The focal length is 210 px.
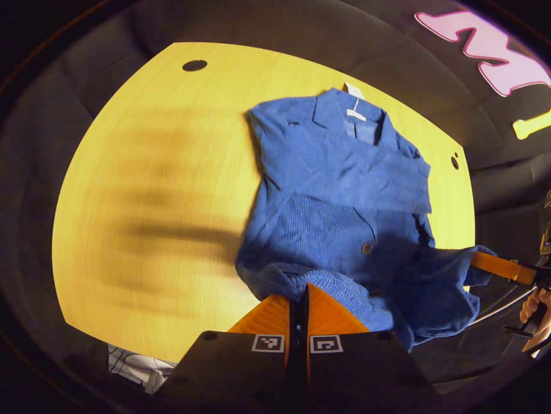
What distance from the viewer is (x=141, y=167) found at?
0.948ft

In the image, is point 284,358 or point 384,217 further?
point 384,217

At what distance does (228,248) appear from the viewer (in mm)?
292

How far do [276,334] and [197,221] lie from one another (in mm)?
242

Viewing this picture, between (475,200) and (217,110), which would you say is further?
(475,200)

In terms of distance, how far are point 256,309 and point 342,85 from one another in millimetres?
566

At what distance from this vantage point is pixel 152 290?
24.6 cm

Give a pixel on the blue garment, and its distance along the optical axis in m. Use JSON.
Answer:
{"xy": [336, 193], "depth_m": 0.335}

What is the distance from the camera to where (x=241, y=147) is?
337mm

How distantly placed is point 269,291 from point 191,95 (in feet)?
1.406

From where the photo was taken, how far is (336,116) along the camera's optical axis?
38.7cm

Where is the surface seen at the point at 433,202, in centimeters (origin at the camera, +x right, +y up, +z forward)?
(41.2, 1.9, 42.6)

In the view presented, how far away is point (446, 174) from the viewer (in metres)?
0.471

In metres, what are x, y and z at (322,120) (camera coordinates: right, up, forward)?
(0.090, 0.199, 0.376)

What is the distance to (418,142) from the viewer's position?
46.1 centimetres

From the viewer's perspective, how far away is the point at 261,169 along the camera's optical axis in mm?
335

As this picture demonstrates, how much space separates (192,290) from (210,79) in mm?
471

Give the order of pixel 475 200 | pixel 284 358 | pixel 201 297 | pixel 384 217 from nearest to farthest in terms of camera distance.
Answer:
1. pixel 284 358
2. pixel 201 297
3. pixel 384 217
4. pixel 475 200
